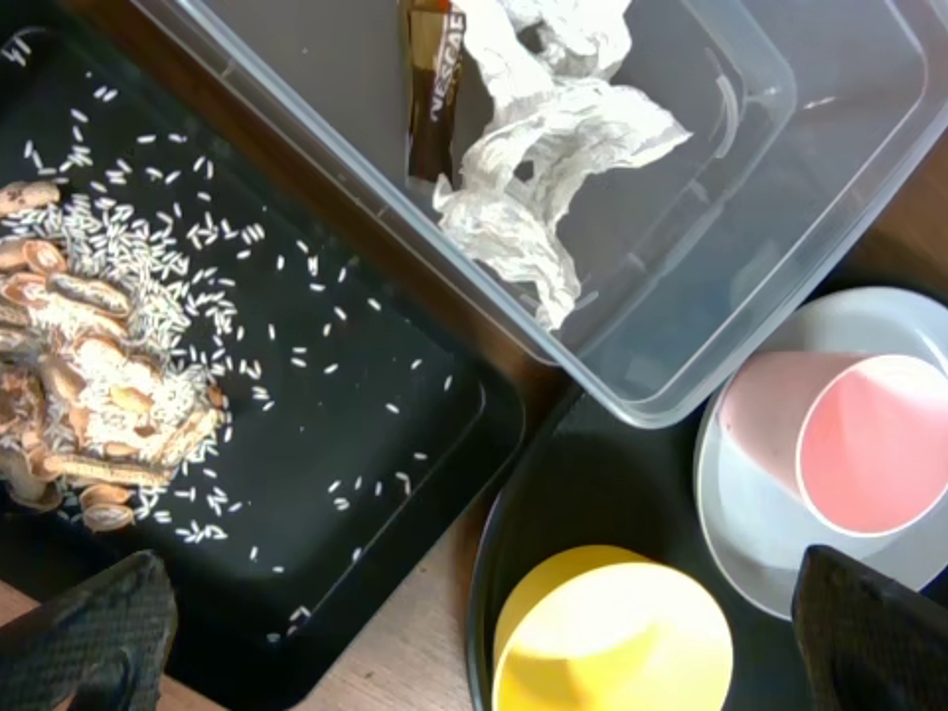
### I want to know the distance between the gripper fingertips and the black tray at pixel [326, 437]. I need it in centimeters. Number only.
22.1

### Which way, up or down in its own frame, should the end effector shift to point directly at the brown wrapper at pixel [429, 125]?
up

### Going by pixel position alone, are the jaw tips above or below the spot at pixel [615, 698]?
above

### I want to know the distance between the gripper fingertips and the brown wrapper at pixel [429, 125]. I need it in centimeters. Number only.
20.2

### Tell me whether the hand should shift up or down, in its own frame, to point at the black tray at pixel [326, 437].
down

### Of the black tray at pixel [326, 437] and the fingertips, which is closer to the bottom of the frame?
the fingertips

